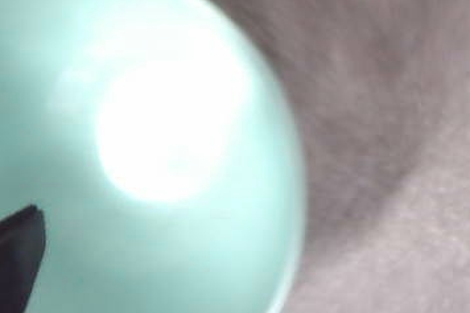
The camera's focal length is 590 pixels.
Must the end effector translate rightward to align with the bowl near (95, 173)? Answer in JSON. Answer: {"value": false}
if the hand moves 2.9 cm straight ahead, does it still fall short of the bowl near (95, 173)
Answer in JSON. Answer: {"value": true}
